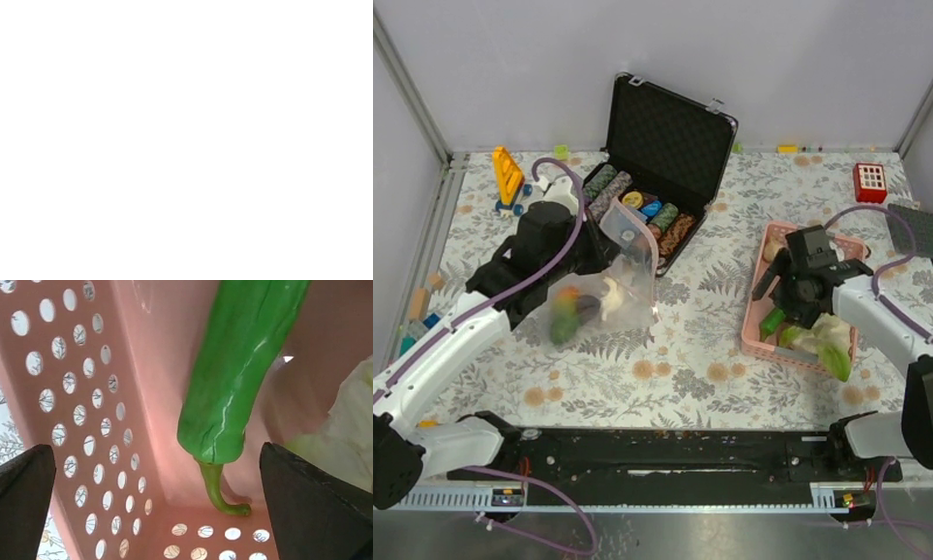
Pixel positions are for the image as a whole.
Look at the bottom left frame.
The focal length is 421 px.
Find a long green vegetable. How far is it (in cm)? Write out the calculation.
Position in the image: (258, 311)
Endpoints: (209, 316), (284, 338)
Size in the image = sqrt((284 - 209)^2 + (338 - 316)^2) = 78 px
Physical size: about 3.1 cm
Depth = focal length * physical size / size in the image = 421 * 3.1 / 78 = 16.7 cm
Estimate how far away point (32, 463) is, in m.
0.124
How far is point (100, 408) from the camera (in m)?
0.188
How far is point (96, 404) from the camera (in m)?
0.187
